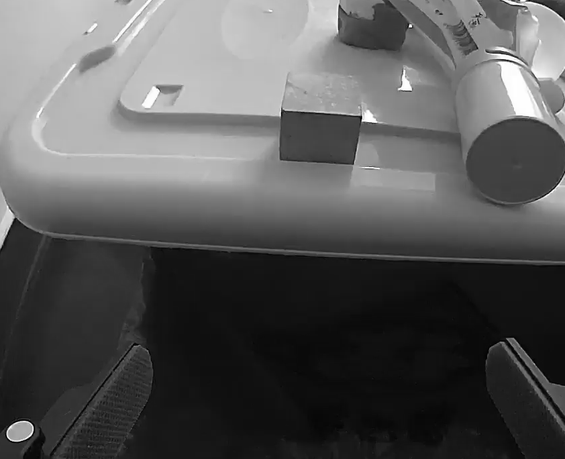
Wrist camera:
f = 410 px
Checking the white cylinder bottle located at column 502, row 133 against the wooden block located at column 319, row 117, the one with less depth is the white cylinder bottle.
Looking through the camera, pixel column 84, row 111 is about 0.226 m away.
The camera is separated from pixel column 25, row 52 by 0.515 m.
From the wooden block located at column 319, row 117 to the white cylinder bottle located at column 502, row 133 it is 0.076 m.
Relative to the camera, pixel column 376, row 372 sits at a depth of 0.324 m.
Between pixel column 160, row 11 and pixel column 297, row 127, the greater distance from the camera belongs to pixel column 160, row 11.
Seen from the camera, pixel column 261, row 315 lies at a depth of 0.257 m.
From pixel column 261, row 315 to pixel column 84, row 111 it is 0.170 m.
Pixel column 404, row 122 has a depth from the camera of 0.217 m.
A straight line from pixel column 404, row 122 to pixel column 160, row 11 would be 0.241 m long.
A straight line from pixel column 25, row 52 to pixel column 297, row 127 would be 0.586 m long.
